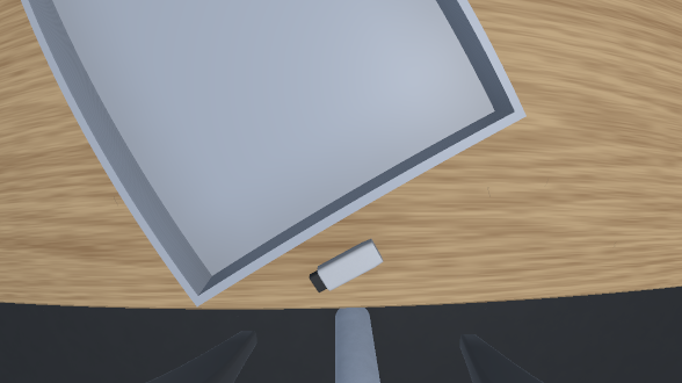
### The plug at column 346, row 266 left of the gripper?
Yep

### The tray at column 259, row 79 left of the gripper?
Yep

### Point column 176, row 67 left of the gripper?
Yep

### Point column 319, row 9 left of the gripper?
Yep

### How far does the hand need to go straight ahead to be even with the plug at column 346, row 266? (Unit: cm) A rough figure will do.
9 centimetres

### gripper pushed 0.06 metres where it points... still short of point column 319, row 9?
Yep

